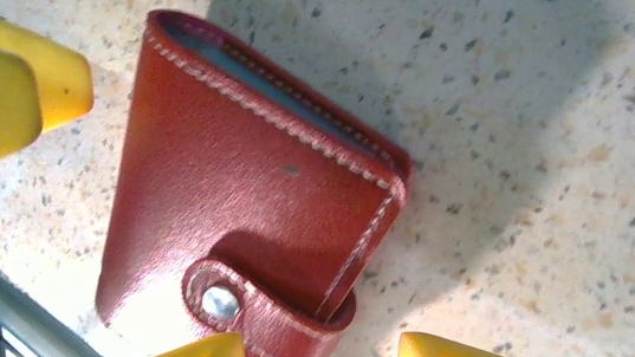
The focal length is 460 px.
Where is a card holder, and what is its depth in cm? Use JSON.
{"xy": [241, 203], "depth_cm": 10.5}
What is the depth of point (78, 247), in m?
0.193
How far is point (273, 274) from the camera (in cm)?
10.9
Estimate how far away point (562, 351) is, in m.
0.101
